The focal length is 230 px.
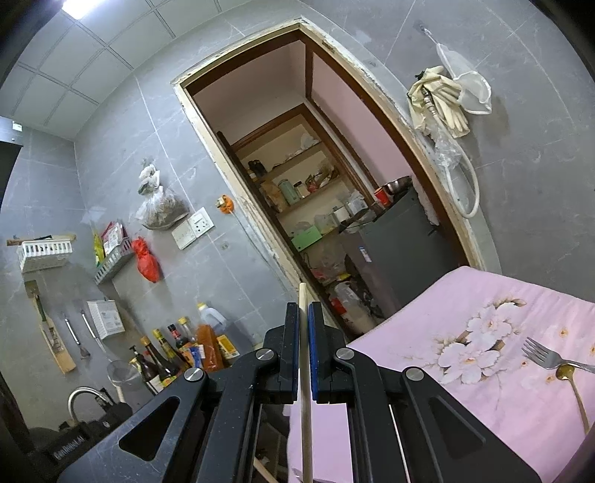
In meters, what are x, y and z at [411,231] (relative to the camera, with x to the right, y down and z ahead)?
(0.620, -0.104, 1.159)

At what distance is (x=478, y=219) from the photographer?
0.76 metres

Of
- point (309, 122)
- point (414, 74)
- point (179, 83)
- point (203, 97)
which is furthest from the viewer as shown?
point (309, 122)

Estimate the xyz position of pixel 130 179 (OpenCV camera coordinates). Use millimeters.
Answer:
(-761, -320, 789)

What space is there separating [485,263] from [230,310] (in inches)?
44.05

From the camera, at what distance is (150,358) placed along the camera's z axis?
0.68 metres

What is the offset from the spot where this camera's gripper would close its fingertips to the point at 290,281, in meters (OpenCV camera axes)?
(-0.033, 0.076, 0.689)

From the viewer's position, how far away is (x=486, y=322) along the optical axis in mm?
264

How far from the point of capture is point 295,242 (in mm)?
1960

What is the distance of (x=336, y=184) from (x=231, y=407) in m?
2.24

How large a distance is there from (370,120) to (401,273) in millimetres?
964

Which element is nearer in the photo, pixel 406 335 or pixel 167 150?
pixel 406 335

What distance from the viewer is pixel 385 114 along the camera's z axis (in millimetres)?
808

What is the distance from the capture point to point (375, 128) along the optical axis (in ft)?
4.14

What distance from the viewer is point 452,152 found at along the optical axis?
24.27 inches

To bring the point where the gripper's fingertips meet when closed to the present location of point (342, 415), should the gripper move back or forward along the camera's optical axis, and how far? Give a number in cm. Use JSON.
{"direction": "forward", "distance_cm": 15.9}

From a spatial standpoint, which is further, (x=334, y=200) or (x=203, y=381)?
(x=334, y=200)

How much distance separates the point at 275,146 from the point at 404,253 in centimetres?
164.9

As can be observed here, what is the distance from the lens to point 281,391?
0.211 feet

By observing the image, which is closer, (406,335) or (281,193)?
(406,335)

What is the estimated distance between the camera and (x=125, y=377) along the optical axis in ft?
1.95

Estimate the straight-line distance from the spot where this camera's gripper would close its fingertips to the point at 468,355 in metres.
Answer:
0.30

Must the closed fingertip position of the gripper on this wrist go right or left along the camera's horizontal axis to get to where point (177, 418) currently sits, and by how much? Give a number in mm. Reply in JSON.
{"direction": "left", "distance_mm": 34}

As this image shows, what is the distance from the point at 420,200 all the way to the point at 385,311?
84.7cm

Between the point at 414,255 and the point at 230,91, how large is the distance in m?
1.86

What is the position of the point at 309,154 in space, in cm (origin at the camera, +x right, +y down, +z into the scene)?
(9.8, -92.5, 205.7)

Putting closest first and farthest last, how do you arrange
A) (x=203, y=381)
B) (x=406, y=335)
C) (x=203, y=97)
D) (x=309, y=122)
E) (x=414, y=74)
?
(x=203, y=381)
(x=406, y=335)
(x=414, y=74)
(x=203, y=97)
(x=309, y=122)
